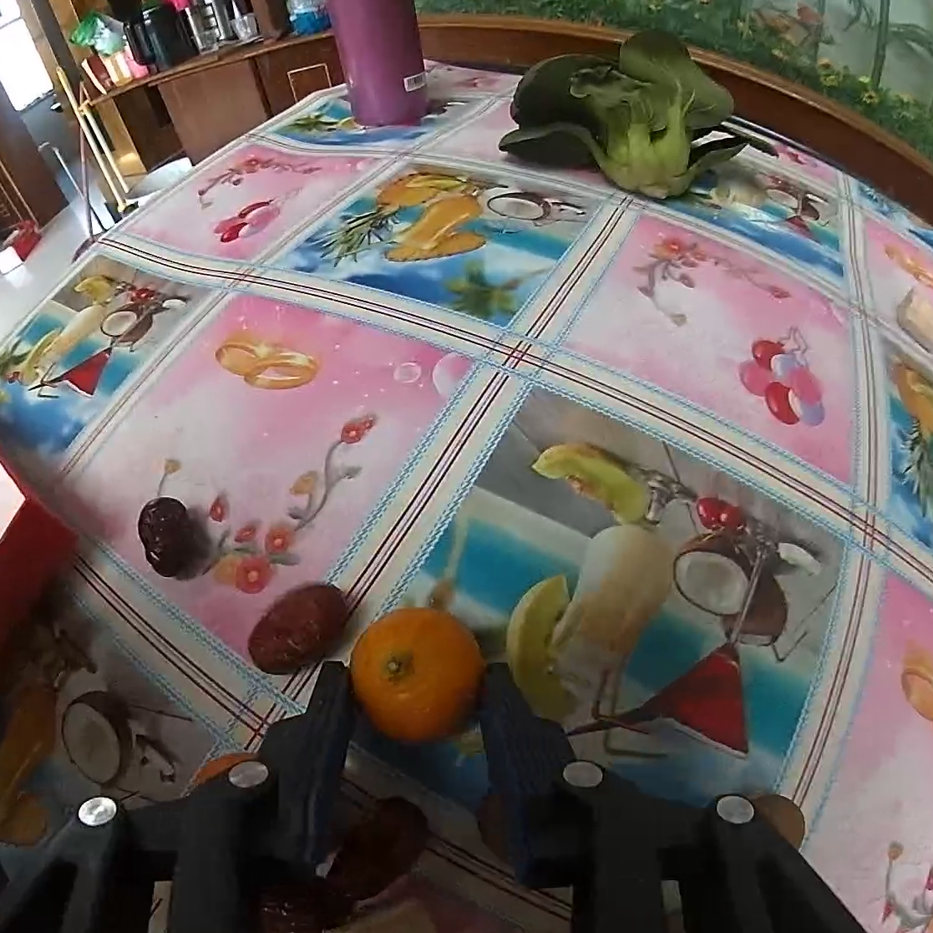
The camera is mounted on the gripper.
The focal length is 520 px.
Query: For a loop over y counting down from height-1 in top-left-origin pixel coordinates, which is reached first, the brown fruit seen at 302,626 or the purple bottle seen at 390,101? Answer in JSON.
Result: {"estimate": "the brown fruit"}
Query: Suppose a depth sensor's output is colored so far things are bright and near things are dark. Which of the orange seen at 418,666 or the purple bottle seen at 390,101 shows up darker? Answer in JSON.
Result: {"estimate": "the orange"}
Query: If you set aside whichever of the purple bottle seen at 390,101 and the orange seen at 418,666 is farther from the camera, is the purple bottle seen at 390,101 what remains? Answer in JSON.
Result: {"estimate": "no"}
